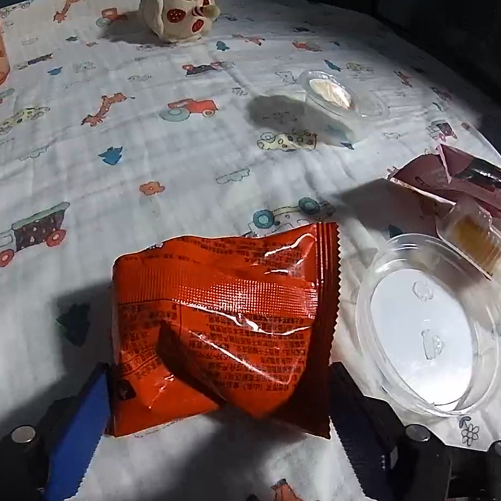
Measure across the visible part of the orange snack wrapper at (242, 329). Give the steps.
True span ≈ 7.3 cm
Edge pixels: (113, 328), (333, 330)
Span in pixels = √((333 - 113)² + (330 - 328)²) = 220 px
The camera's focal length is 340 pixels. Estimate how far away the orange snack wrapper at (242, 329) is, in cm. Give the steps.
Distance = focal length × true span / span in pixels = 340 × 7.3 / 220 = 11.3 cm
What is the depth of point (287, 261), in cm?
11.1
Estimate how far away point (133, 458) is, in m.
0.107
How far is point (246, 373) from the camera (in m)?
0.100
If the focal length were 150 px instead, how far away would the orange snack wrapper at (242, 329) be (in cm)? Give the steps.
Distance = focal length × true span / span in pixels = 150 × 7.3 / 220 = 5.0 cm
